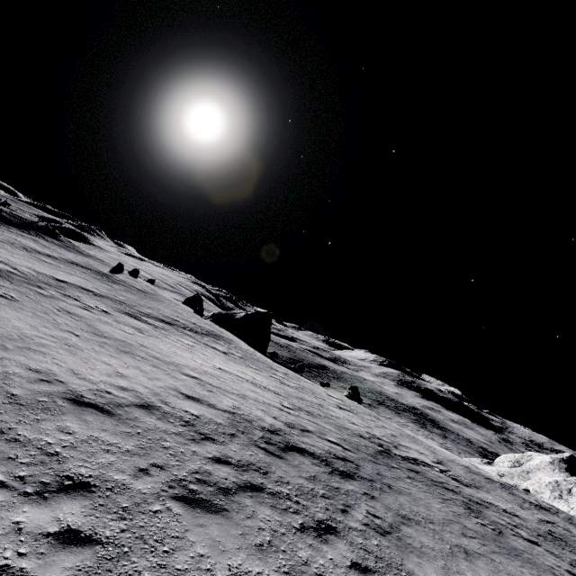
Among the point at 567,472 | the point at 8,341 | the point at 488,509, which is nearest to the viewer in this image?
the point at 8,341

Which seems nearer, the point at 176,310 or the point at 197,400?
the point at 197,400

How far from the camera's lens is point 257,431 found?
36.7 ft

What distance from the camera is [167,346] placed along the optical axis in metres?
17.6

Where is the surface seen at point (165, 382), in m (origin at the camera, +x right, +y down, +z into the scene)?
(-4.98, 3.85, 11.66)

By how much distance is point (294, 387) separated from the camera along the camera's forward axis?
2258 centimetres

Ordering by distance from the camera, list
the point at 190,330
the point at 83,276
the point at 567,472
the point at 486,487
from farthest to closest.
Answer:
the point at 567,472, the point at 83,276, the point at 190,330, the point at 486,487

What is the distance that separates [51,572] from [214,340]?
2362 centimetres

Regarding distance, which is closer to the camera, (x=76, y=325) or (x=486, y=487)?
(x=76, y=325)

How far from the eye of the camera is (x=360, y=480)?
11125 millimetres

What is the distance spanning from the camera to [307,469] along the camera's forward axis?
32.6ft

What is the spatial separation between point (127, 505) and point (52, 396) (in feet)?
13.0

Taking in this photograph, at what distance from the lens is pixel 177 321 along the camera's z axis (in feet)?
91.4

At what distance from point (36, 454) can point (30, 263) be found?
80.2ft

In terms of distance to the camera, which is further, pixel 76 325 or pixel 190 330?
pixel 190 330

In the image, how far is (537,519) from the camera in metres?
16.6

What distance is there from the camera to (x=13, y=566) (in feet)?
11.8

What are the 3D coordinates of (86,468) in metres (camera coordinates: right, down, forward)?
(-3.92, 3.51, 5.61)

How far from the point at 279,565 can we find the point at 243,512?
1.29 metres

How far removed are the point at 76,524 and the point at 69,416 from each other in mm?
3186

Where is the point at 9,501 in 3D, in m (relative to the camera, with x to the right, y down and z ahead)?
(-4.19, 3.21, 4.33)

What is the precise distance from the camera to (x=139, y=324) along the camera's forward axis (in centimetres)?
1966

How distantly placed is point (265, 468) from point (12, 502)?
600 cm
